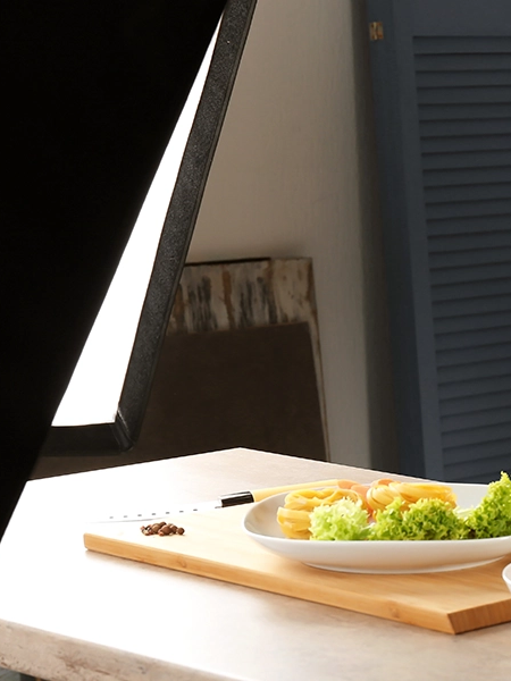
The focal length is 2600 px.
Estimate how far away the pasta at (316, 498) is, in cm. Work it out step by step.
Endpoints: (281, 529), (358, 493)
Actual span: about 6.6 cm
Apparent span = sqrt((358 - 281)^2 + (529 - 493)^2) = 85 px
Distance from the camera = focal length * actual span / apparent span = 2600 * 6.6 / 85 = 201.9 cm
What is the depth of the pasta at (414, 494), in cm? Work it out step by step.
Endpoints: (364, 497), (452, 490)
Actual span: about 6.9 cm
Apparent span = sqrt((452 - 364)^2 + (497 - 490)^2) = 88 px
Distance from the camera = focal length * actual span / apparent span = 2600 * 6.9 / 88 = 203.9 cm
